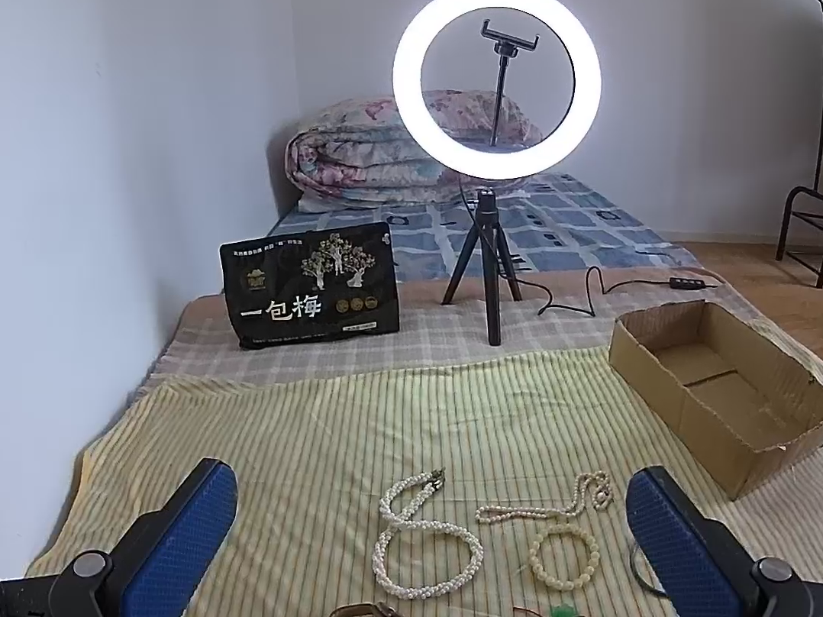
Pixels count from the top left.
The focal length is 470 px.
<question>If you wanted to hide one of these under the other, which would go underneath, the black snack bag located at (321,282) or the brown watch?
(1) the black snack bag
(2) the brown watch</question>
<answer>(2) the brown watch</answer>
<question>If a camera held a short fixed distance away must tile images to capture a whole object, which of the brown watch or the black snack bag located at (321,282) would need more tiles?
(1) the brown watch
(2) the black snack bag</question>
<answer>(2) the black snack bag</answer>
